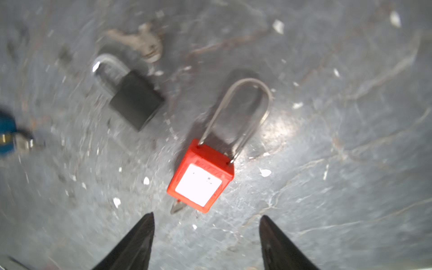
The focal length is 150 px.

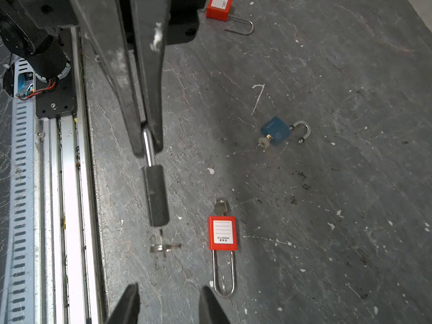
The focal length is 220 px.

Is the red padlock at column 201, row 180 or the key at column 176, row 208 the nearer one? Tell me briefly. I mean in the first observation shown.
The red padlock sits closer.
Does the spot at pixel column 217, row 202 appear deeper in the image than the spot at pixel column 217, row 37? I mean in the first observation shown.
Yes
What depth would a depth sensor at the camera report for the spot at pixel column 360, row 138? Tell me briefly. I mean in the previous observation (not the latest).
The depth is 10.7 cm.
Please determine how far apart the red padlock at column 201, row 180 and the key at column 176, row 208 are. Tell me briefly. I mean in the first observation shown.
6.6 cm
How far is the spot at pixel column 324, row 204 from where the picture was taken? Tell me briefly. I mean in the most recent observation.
Roughly 38.7 cm.
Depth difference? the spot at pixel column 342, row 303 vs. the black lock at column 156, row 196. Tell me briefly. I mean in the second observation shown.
It's 24.1 cm farther away.
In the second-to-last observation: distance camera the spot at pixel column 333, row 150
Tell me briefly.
Close to 11.3 cm.
